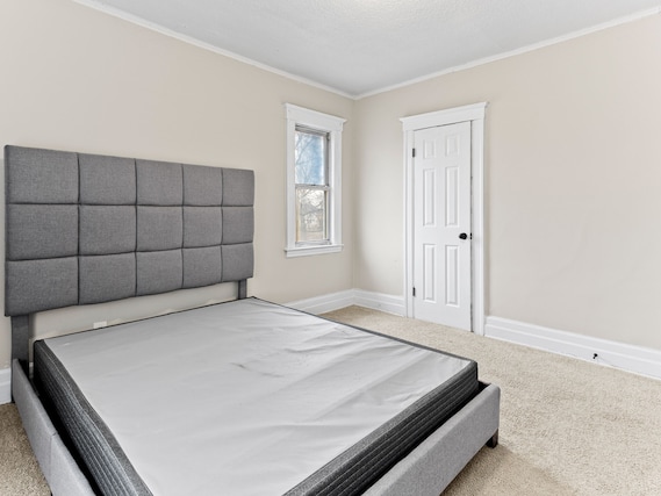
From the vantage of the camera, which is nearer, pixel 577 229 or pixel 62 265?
pixel 62 265

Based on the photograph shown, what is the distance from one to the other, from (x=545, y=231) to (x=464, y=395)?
2100mm

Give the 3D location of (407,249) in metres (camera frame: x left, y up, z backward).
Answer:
(-0.83, -0.01, -4.13)

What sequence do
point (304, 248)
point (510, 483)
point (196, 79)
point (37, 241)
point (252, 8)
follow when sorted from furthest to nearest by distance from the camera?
point (304, 248), point (196, 79), point (252, 8), point (37, 241), point (510, 483)

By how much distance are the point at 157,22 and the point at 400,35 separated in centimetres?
184

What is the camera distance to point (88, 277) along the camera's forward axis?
2411mm

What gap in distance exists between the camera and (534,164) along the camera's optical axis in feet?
10.7

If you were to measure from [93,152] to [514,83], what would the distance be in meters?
3.41

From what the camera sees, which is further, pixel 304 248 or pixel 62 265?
pixel 304 248

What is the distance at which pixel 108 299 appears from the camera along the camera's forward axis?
252 centimetres

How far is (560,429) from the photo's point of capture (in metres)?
2.04

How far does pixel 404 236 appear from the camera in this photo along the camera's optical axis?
4.14m

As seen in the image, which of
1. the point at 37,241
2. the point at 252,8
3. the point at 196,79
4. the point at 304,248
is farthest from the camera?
the point at 304,248

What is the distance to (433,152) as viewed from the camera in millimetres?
3848

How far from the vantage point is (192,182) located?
2.93 m

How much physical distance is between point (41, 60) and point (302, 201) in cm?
244

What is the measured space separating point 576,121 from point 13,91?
155 inches

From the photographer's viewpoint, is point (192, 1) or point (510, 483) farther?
point (192, 1)

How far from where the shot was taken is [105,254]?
249 cm

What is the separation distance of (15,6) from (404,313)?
3987mm

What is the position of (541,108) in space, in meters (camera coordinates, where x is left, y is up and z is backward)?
(-1.76, 1.17, -3.18)

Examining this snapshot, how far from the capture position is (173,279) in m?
2.85

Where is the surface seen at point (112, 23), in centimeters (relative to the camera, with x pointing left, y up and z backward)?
(152, 156, -260)
